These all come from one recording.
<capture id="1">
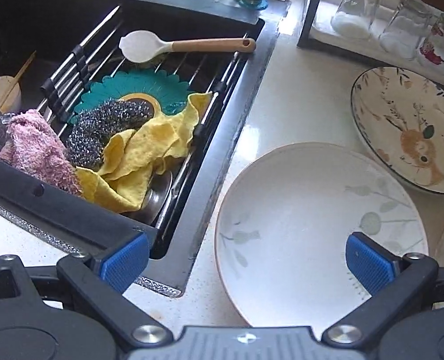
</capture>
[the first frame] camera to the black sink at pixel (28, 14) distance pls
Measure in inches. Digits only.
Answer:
21.3
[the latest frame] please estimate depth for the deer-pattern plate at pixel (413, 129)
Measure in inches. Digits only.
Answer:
13.7
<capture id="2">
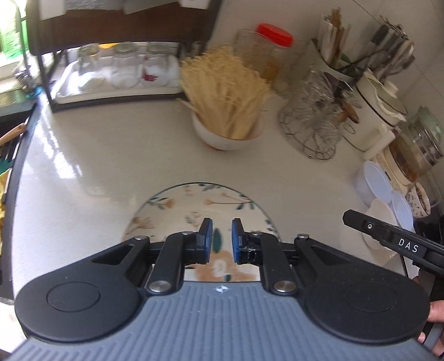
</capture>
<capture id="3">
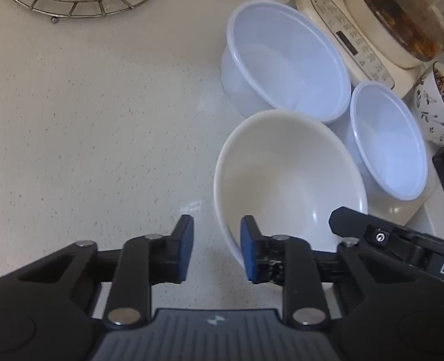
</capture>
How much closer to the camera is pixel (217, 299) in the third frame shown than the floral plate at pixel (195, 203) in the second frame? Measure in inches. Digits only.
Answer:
2.4
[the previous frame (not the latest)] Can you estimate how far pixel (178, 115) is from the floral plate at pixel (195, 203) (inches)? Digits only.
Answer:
7.7
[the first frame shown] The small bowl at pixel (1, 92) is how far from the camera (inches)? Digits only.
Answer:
20.8
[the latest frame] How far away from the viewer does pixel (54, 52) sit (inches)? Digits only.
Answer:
7.7
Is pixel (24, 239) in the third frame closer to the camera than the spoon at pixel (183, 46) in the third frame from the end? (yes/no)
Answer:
yes
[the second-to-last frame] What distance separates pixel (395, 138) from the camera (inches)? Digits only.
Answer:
18.7
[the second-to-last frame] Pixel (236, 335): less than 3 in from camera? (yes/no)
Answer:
yes
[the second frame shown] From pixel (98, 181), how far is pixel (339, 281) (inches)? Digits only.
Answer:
12.0
